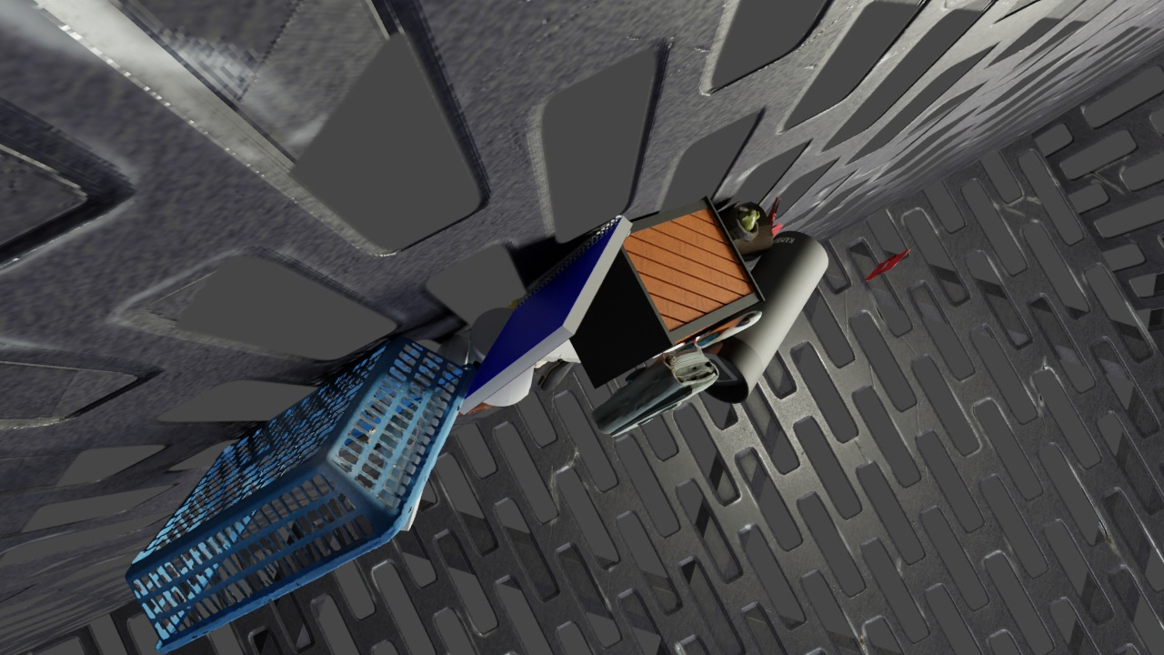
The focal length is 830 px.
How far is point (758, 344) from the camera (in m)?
1.030
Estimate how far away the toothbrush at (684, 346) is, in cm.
98.4
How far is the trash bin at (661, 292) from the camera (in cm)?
96.1
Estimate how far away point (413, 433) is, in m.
0.954
